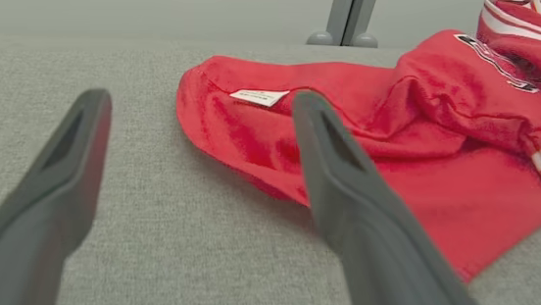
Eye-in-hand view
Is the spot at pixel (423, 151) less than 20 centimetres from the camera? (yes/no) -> no
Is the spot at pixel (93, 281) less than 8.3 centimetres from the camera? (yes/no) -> no
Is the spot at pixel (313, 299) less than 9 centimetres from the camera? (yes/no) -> no
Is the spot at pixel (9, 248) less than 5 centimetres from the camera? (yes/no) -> no
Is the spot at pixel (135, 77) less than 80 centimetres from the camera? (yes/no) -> yes
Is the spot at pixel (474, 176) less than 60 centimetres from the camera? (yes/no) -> yes
